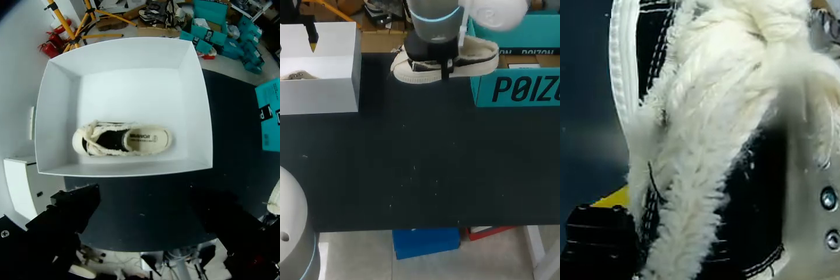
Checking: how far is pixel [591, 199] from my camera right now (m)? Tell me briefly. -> I'd estimate 0.358 m.
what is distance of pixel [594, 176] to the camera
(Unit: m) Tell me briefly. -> Pixel [594, 176] sits about 0.351 m away.
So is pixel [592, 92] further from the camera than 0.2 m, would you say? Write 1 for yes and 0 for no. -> 1
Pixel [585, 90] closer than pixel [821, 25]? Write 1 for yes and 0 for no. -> 1
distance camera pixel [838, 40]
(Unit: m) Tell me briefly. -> Its depth is about 1.444 m.
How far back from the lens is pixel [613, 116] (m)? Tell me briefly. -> That's 0.338 m.
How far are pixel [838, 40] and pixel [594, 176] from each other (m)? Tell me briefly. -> That's roughly 1.782 m.
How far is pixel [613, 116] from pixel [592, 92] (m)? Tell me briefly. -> They're about 0.049 m apart.
